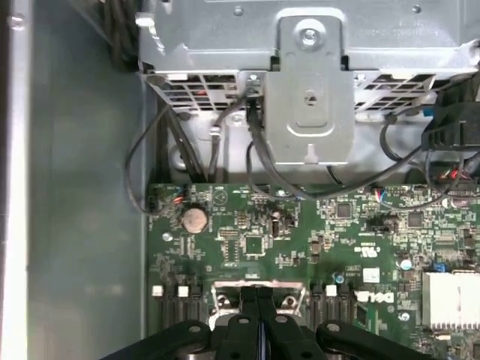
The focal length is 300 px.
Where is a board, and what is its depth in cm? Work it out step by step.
Position in the image: (305, 247)
Edge pixels: (148, 252), (424, 275)
Size in the image = √((424 − 148)² + (275 − 252)²) = 277 px
Physical size ≈ 22.9 cm
Depth = focal length × physical size / size in the image = 300 × 22.9 / 277 = 24.8 cm
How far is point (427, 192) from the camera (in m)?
0.243
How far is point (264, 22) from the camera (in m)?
0.168
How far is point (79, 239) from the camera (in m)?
0.153
